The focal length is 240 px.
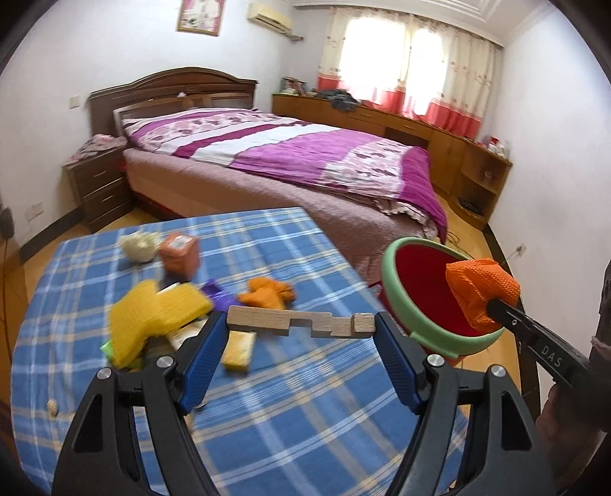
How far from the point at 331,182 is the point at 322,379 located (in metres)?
0.716

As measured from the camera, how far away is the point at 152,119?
4.470 feet

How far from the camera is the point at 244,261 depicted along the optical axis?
35.3cm

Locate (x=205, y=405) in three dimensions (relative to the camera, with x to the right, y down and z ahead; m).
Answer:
(-0.093, 0.147, 0.177)

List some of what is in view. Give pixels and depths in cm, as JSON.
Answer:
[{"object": "notched wood block", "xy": [298, 323], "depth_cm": 11.2}, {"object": "desk", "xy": [267, 419], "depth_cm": 17.8}]

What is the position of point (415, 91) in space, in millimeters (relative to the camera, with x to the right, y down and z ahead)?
(1506, -2156, 2322)

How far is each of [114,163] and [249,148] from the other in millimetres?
1046

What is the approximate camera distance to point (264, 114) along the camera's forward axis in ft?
7.529

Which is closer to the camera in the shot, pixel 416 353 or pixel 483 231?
pixel 416 353

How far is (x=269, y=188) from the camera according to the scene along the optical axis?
85.7cm

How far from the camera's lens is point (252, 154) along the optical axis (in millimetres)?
967

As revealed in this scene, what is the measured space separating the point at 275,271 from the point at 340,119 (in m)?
3.044

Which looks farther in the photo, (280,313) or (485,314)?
(485,314)

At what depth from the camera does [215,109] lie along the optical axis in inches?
74.62

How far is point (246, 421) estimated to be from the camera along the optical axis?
173 mm

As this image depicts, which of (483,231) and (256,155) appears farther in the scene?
(483,231)

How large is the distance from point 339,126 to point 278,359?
3.173 meters

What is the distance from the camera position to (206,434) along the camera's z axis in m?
0.153
